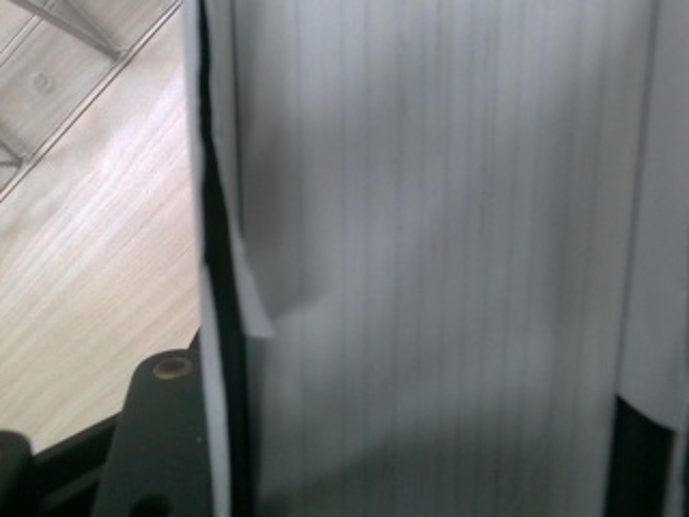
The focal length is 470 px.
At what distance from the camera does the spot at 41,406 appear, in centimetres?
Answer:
approx. 28 cm
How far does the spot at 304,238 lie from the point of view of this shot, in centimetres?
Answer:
approx. 6 cm
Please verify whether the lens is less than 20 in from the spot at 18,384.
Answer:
yes
